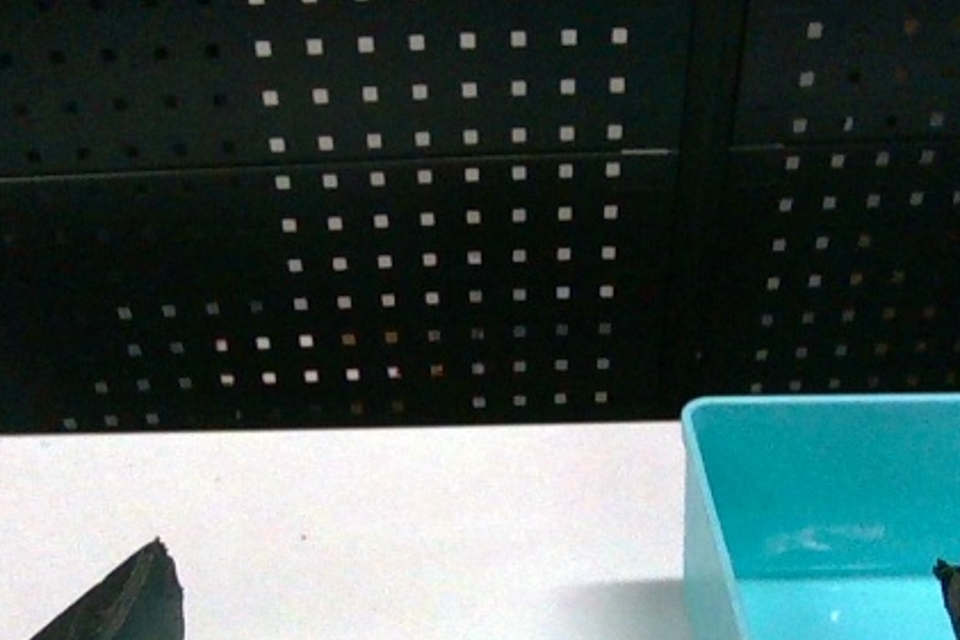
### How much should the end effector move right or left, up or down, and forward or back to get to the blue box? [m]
right: 0.127, then down: 0.228, then forward: 0.227

